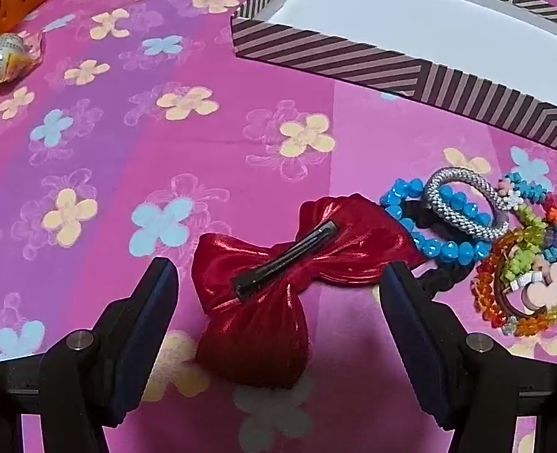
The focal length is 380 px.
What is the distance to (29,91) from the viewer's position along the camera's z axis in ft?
0.92

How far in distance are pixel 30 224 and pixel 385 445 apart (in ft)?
0.78

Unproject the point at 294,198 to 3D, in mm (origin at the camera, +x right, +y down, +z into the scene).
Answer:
(9, -16, 218)

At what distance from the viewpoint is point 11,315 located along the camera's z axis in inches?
6.97

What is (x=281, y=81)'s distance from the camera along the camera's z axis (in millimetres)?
275

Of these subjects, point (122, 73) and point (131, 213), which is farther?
point (122, 73)

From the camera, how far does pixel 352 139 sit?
9.52 inches

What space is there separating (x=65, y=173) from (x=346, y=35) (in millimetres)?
259

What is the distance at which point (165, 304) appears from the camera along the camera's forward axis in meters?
0.10

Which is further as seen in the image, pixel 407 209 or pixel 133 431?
pixel 407 209

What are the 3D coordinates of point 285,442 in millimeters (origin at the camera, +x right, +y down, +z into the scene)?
(3, 97, 151)

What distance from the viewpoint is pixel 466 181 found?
0.22 m

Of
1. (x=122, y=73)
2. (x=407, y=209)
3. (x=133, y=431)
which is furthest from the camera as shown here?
(x=122, y=73)

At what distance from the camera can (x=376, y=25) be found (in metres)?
0.32

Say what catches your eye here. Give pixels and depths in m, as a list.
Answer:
- striped box (439, 81): 0.237 m
- red bow clip (283, 285): 0.173 m

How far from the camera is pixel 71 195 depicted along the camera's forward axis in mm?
221

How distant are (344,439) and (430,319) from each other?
9.9 cm

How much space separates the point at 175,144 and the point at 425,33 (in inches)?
10.03
